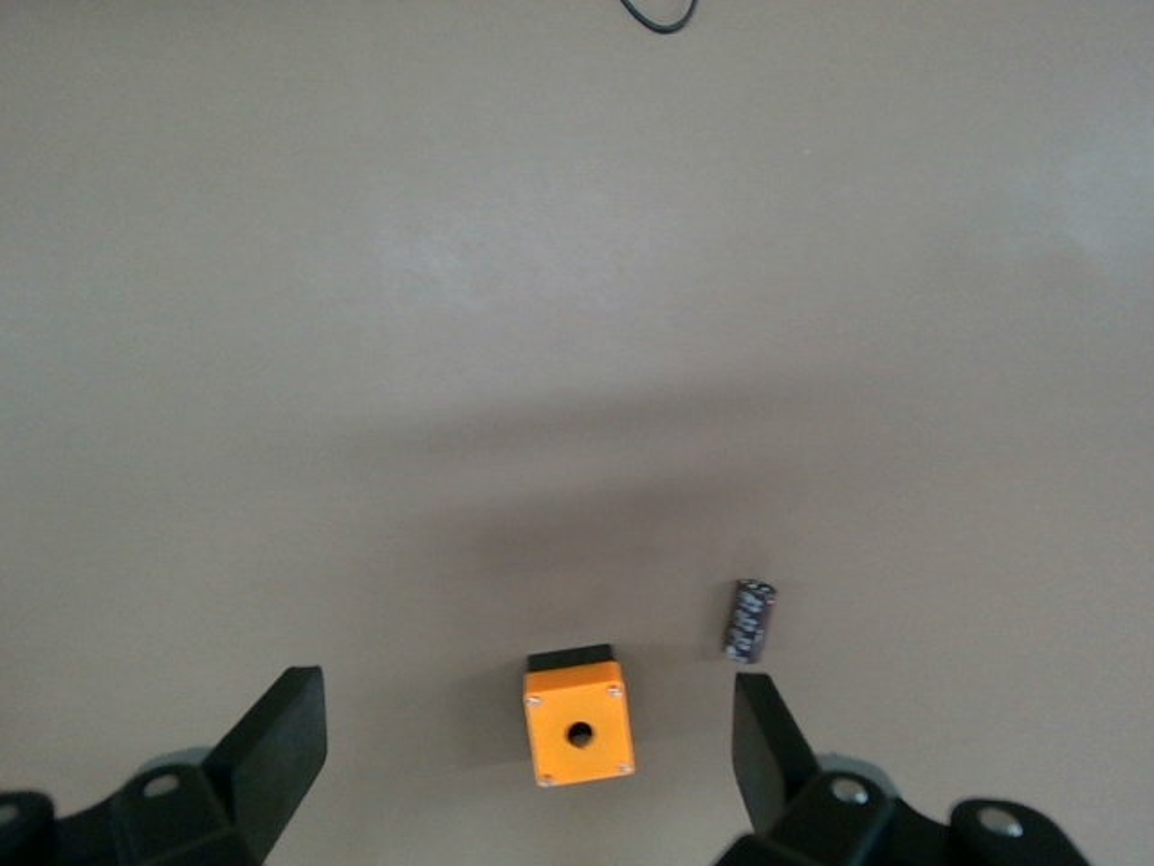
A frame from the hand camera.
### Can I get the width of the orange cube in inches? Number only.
3.0

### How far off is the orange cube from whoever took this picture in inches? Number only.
20.5

